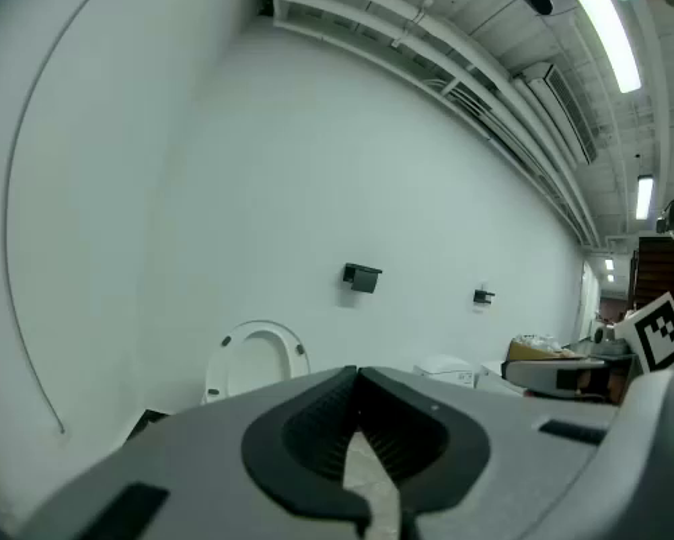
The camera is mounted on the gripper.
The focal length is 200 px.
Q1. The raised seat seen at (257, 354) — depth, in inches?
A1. 28.4 inches, roughly.

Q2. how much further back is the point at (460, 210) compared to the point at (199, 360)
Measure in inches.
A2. Roughly 17.3 inches farther from the camera.

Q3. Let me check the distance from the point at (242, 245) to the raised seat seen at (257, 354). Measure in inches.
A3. My estimate is 21.2 inches.

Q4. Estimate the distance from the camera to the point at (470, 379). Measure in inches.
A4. Somewhere near 39.5 inches.

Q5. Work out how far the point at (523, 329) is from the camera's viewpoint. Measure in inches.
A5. Depth: 68.6 inches.

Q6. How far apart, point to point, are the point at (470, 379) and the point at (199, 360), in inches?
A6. Looks like 61.1 inches.

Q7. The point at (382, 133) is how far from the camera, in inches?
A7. The point at (382, 133) sits about 45.9 inches away.

